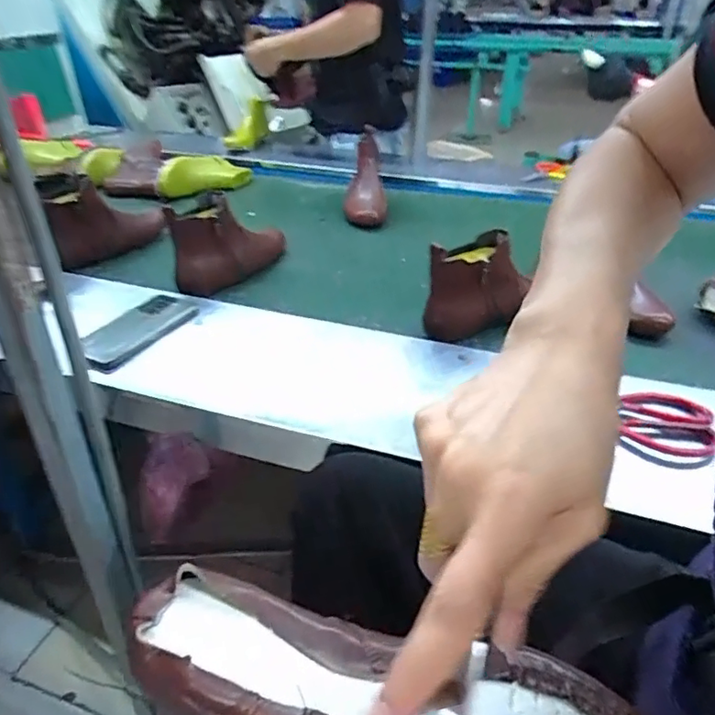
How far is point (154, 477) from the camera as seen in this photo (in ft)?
3.312

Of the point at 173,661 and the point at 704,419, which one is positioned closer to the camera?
the point at 173,661

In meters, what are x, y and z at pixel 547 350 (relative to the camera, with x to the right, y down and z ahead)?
(0.080, -0.003, 0.237)

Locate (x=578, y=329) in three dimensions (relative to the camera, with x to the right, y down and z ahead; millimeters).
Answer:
(94, -12, 240)

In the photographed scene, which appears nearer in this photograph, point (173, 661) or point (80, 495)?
point (173, 661)

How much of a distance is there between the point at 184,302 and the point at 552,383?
685 mm

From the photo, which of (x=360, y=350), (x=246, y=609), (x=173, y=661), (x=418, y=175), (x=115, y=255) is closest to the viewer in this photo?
(x=173, y=661)

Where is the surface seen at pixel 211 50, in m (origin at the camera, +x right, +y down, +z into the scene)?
(-0.564, -1.183, 2.176)

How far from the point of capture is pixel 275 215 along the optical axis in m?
1.282

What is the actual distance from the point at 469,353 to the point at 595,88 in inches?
42.78

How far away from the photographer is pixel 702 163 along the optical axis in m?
0.321

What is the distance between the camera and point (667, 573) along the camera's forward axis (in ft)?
1.150

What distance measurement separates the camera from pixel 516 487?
198mm

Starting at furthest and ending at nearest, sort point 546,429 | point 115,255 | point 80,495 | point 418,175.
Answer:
point 418,175 → point 115,255 → point 80,495 → point 546,429

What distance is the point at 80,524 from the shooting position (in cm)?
57.2

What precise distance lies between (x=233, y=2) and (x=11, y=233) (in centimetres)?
206.5

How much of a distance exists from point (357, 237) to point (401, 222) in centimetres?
11.2

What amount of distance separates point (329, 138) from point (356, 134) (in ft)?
0.261

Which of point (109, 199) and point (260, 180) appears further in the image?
point (260, 180)

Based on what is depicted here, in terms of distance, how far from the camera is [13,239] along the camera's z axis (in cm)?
43.5

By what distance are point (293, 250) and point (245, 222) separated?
188mm

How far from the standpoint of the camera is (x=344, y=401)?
77.4 cm

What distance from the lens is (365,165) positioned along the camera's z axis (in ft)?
4.150
